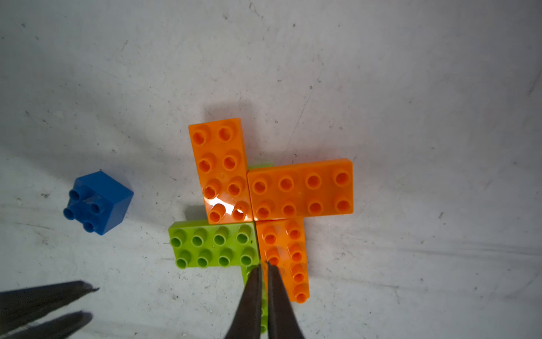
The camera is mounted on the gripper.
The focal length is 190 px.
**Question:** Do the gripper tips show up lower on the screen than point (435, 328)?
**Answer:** No.

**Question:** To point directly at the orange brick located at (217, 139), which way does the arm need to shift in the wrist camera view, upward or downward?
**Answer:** Up.

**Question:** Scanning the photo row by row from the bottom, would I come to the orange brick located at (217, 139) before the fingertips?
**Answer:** No.

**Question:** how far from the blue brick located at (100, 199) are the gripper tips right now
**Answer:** 12.9cm.

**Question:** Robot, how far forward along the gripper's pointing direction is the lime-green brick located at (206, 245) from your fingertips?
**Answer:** 3.6cm.

